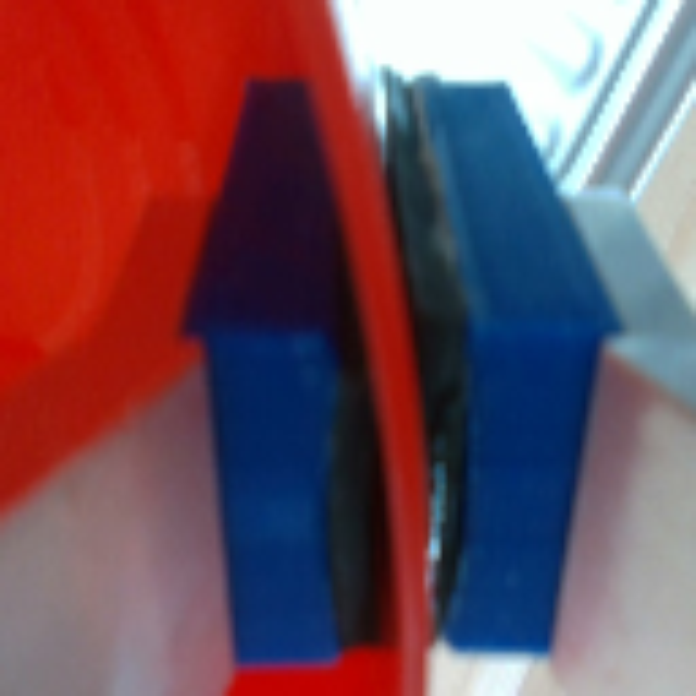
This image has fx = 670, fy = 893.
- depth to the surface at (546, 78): 28.4 centimeters
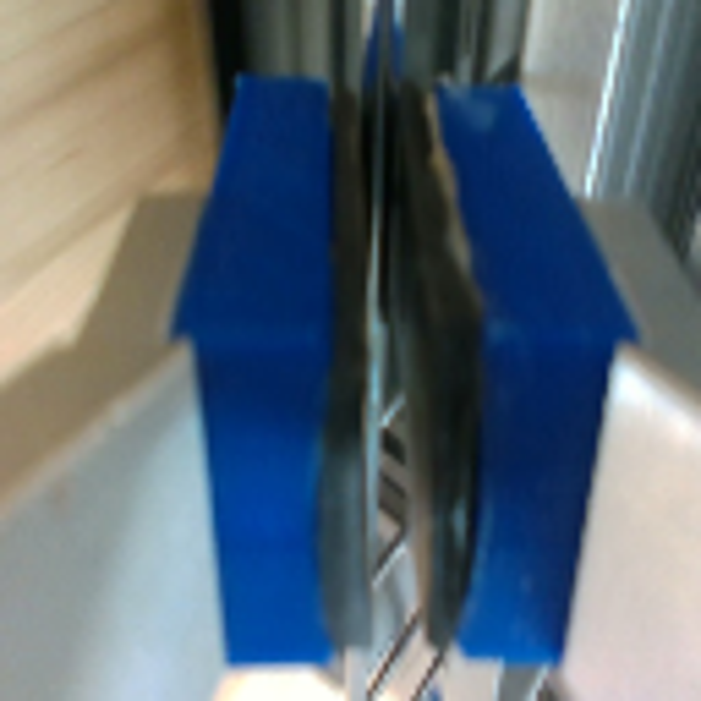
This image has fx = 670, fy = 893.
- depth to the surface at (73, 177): 16.7 centimeters
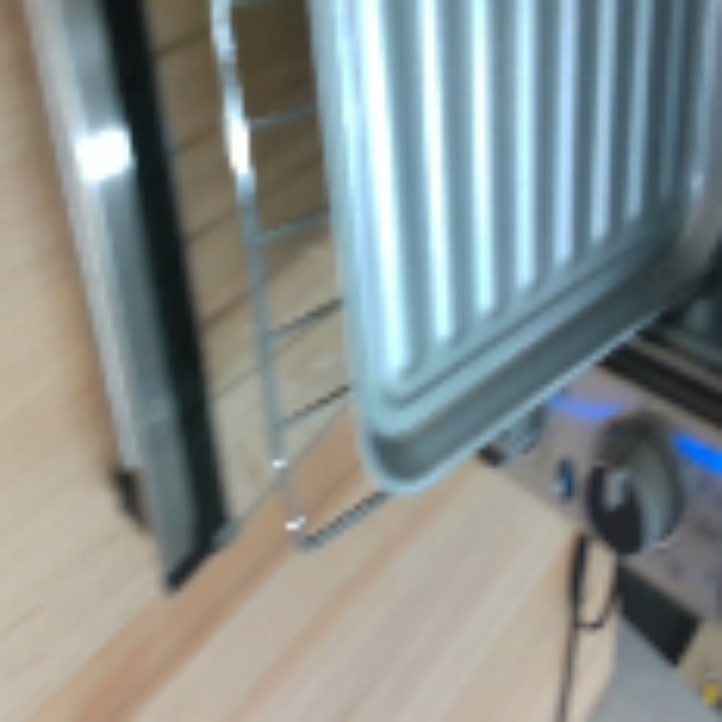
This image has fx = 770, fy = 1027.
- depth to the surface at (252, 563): 34.5 centimeters
